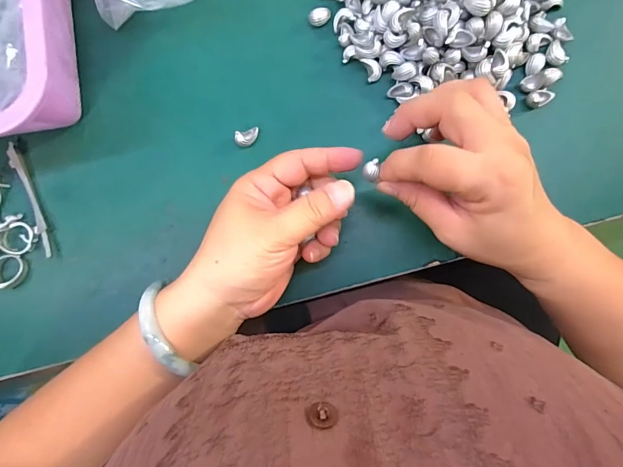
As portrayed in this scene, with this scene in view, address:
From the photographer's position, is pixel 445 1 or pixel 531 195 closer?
pixel 531 195

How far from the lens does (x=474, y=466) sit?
0.15 metres

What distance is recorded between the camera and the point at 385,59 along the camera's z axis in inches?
11.12

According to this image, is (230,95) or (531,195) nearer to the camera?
(531,195)

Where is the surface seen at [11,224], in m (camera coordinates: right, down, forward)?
(-0.243, -0.008, 0.312)

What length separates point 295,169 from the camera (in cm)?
23.1

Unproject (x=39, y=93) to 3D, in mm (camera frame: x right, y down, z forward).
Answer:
(-170, -88, 235)

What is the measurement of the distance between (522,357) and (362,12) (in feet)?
0.88

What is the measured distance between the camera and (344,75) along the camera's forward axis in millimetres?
296

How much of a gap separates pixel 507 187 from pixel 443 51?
14.6 cm

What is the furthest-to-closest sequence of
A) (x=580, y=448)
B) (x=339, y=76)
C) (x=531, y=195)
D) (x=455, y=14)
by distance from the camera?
(x=339, y=76) > (x=455, y=14) > (x=531, y=195) > (x=580, y=448)

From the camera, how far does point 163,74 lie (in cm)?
31.5

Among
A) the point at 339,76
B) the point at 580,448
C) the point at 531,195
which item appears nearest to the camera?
the point at 580,448

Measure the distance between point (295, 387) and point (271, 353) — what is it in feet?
0.09

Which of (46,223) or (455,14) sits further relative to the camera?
(46,223)

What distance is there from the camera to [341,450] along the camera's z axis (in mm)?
160

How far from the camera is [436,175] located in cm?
19.2

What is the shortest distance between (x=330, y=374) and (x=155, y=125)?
0.25 m

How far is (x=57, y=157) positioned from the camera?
0.32 m

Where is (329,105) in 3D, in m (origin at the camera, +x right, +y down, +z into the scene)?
(0.015, -0.105, 0.298)

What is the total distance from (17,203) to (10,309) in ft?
0.28

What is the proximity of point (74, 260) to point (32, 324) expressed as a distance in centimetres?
6.0

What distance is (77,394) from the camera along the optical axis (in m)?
0.23
